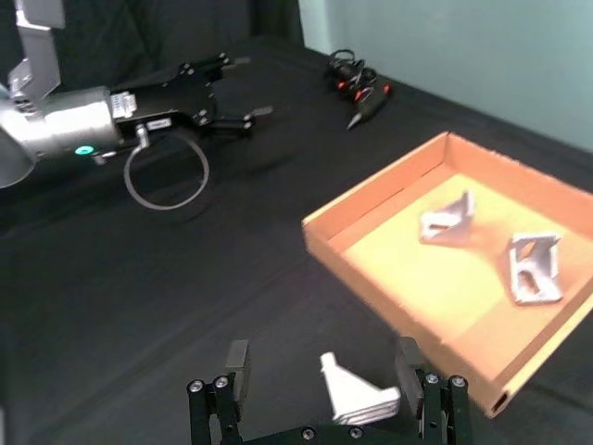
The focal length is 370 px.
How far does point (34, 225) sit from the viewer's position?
429 mm

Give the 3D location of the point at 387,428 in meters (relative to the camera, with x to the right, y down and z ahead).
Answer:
(0.061, 0.137, 0.241)

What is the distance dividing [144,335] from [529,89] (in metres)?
0.771

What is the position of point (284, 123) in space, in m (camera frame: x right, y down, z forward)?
(-0.016, -0.143, 0.525)

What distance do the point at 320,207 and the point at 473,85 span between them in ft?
1.932

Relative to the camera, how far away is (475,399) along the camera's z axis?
24.2 cm

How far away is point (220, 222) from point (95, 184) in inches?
7.91

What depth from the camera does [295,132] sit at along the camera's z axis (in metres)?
0.506

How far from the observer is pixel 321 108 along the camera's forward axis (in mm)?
543

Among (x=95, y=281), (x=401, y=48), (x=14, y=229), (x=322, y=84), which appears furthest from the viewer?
(x=401, y=48)

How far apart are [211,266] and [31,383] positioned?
171 mm

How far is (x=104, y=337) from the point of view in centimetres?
31.4

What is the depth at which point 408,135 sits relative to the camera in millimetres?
471

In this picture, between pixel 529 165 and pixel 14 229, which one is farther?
pixel 14 229

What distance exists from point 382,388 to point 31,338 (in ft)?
0.999

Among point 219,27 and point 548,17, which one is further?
point 219,27

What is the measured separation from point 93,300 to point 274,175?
0.235 meters

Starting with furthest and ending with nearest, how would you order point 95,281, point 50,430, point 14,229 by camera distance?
point 14,229, point 95,281, point 50,430

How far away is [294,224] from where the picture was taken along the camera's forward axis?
0.383m

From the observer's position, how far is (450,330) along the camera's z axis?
28.0 cm

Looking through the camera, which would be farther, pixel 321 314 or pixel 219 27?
pixel 219 27

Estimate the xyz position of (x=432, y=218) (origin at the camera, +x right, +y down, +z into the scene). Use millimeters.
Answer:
(132, -5, 354)

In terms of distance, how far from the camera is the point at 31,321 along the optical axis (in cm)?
33.6
